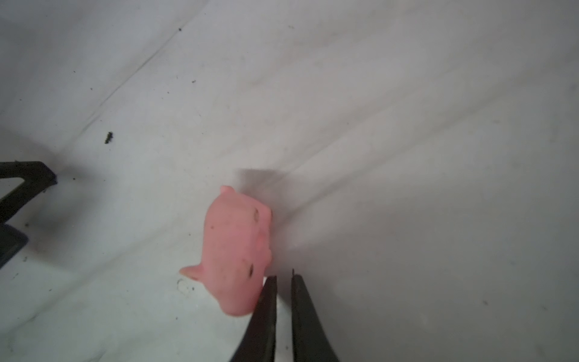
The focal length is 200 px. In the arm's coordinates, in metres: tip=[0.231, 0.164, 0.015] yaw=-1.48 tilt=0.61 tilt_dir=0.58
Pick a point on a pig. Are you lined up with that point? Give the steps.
Pig: pixel (238, 248)
Spot straight below the gripper: (283, 280)
Error right in the picture ≈ -0.010 m
Error up in the picture ≈ 0.021 m
Picture right, in the arm's axes = (cos(yaw), sin(yaw)) = (cos(-1.48), sin(-1.48)) = (0.091, -0.996)
Picture up, in the arm's axes = (-sin(yaw), cos(yaw)) = (0.996, 0.091)
Move = error right * picture right + error up * picture up = -0.010 * (0.091, -0.996) + 0.021 * (0.996, 0.091) = (0.020, 0.012) m
New position = tip + move = (0.231, 0.164) + (0.020, 0.012) = (0.251, 0.176) m
Length of the move = sqrt(0.020^2 + 0.012^2) = 0.023 m
Lined up (within 0.02 m)? 0.023 >= 0.02, so no
